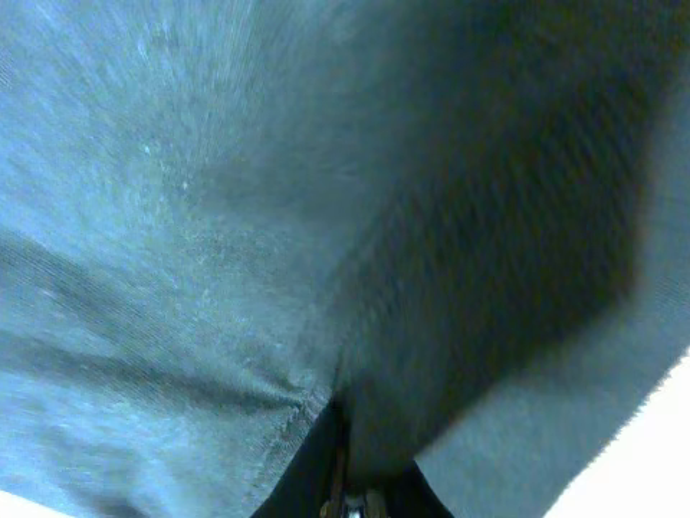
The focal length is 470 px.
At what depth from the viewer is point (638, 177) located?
105mm

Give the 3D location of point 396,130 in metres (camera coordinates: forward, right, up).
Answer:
(0.107, 0.012, 0.030)

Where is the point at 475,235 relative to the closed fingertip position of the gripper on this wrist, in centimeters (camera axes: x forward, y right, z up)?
(1.9, 3.1, 4.0)

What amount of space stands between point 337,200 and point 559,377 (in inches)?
3.06

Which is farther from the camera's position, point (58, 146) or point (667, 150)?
point (58, 146)

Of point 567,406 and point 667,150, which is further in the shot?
point 567,406

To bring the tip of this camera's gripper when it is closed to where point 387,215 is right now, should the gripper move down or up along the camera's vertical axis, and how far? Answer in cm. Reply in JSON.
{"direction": "up", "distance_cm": 4.5}

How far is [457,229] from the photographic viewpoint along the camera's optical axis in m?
0.114

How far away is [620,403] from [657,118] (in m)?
0.078

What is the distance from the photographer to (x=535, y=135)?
10.3 centimetres

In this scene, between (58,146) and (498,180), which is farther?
(58,146)

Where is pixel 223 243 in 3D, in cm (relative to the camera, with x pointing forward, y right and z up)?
(13.5, -3.5, 0.4)

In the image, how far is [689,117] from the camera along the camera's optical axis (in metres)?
0.097

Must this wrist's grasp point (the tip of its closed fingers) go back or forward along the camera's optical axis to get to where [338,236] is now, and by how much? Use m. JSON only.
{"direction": "forward", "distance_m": 0.028}

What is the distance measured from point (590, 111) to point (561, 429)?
0.089 meters

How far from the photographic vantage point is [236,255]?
13.6cm

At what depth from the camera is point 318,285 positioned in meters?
0.130

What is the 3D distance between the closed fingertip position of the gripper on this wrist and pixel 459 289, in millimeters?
45

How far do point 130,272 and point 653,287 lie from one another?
0.153 meters

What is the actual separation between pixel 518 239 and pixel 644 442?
0.248 feet

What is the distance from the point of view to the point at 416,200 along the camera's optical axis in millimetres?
113

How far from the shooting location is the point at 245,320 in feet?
0.470

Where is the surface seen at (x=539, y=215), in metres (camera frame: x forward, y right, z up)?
(0.110, 0.046, 0.010)

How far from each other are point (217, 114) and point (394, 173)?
0.156 feet

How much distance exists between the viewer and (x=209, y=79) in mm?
116
